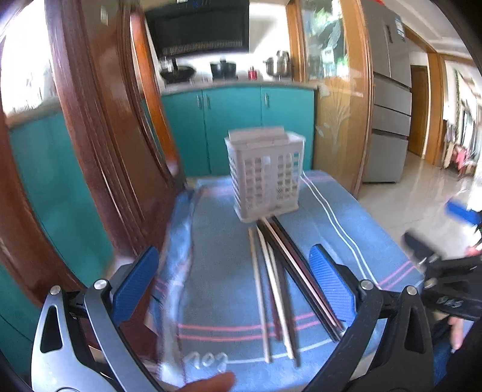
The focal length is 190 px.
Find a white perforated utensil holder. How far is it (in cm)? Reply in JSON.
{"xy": [265, 157], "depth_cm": 31.7}
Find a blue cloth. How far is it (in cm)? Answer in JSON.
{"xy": [205, 306], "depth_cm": 20.7}
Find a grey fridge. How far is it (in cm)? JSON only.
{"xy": [387, 144], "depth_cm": 115.8}
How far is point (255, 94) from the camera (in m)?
1.179
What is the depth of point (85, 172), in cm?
14.1
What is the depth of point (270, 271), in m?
0.258
